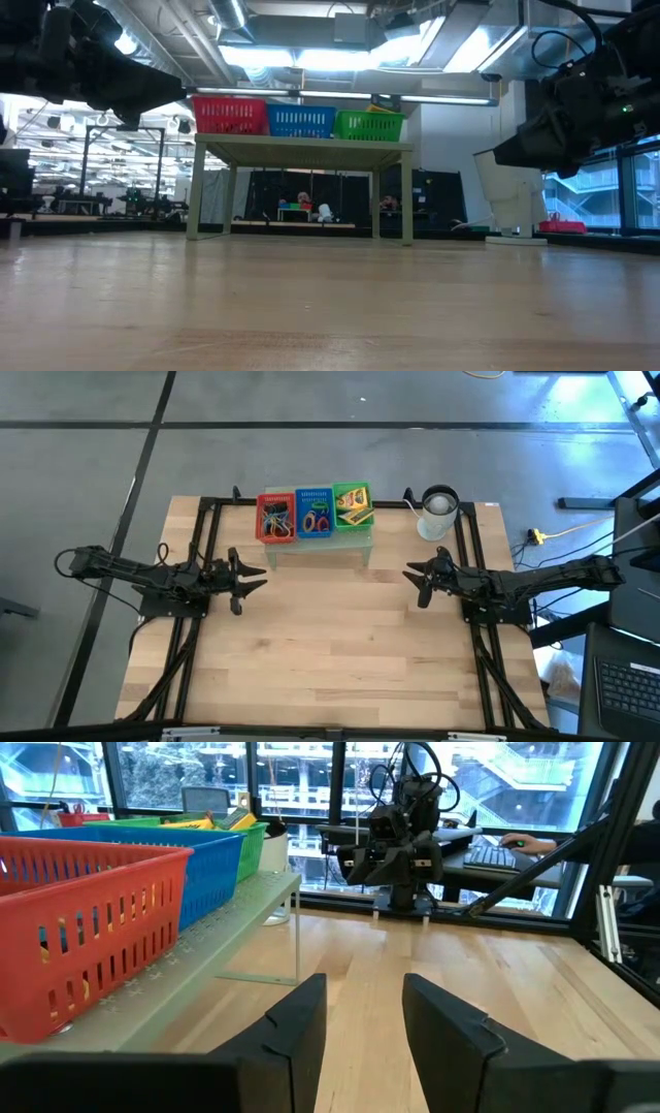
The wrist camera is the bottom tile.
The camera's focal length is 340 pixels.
- am I lined up on the red tray at (84, 923) to within 2 inches
Options: Yes | No
- No
- How far ahead of the fingertips is the red tray at (84, 923), measured along the gripper's pointing direction?
Options: 2.5 inches | 1.2 inches | 0.6 inches
- 1.2 inches
